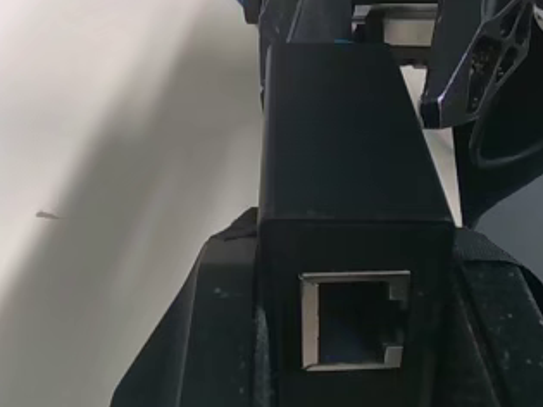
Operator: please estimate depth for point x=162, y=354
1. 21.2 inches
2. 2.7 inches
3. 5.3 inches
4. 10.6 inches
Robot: 2
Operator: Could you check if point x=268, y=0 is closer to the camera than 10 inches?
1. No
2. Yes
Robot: 2
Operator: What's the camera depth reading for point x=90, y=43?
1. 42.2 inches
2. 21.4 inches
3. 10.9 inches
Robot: 3
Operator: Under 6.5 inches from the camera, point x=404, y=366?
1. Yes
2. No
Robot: 1
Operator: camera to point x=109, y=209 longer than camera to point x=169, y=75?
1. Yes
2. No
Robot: 2
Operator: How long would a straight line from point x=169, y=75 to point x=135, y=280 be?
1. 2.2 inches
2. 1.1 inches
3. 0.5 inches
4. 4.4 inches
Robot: 4
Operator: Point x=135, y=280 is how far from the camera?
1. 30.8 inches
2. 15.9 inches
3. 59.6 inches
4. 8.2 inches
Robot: 4
